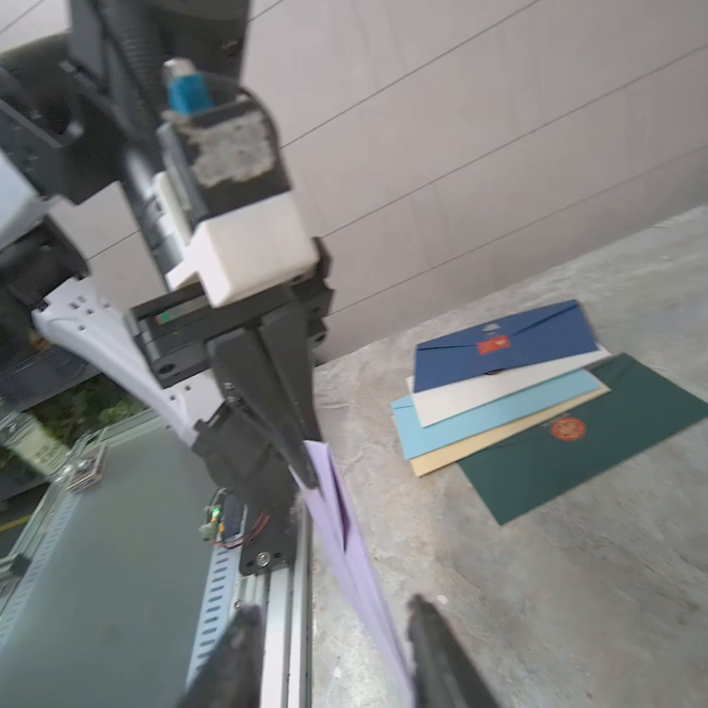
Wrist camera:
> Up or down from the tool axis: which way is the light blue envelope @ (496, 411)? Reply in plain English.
To aim directly at the light blue envelope @ (496, 411), the end effector must shift, in its own frame, down.
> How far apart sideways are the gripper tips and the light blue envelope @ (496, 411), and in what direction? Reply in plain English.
About 19.0 cm to the right.
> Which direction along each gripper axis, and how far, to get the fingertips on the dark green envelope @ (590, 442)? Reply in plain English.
The gripper should go 25.6 cm to the right, 14.4 cm down and 28.6 cm forward.
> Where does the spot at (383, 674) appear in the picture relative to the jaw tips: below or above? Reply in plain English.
In the picture, the spot at (383, 674) is below the jaw tips.
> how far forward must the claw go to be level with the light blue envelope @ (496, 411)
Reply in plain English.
Around 36.4 cm forward.
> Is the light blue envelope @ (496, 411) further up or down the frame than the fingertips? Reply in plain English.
In the frame, the light blue envelope @ (496, 411) appears further up.
